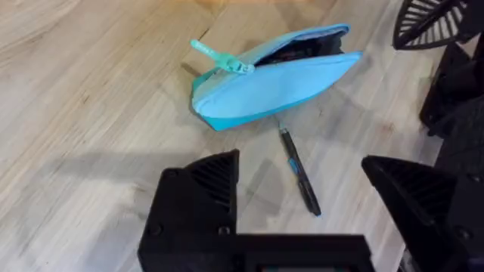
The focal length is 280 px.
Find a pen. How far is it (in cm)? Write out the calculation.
Location: (310, 199)
Edges: (279, 126), (316, 215)
Size in pixels = sqrt((316 - 279)^2 + (215 - 126)^2) = 96 px
Actual size ≈ 13.7 cm
Distance = focal length * actual size / size in pixels = 280 * 13.7 / 96 = 40.0 cm
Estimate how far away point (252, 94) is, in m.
0.33
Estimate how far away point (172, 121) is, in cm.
35.3
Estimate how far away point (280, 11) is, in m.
0.44
